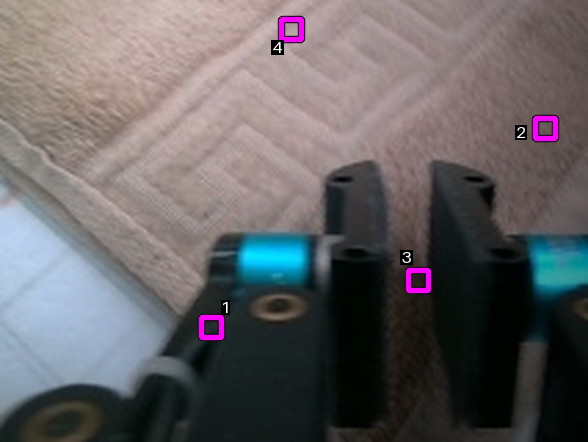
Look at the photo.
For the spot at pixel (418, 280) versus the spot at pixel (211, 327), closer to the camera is the spot at pixel (211, 327).
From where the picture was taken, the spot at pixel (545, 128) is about 6 inches away.
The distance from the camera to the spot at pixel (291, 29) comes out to 6 inches.
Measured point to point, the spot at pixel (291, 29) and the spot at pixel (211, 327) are 4 inches apart.
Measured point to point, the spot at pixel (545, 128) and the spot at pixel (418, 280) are 3 inches apart.
